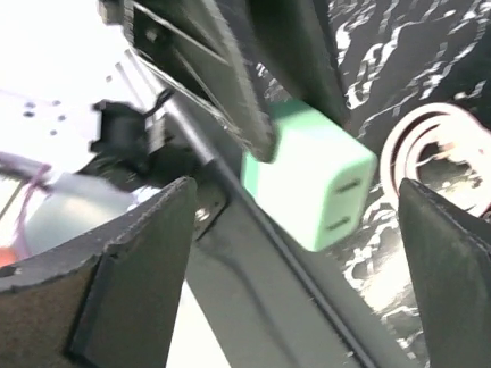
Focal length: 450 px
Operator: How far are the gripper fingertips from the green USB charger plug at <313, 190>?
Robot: About 0.6 cm.
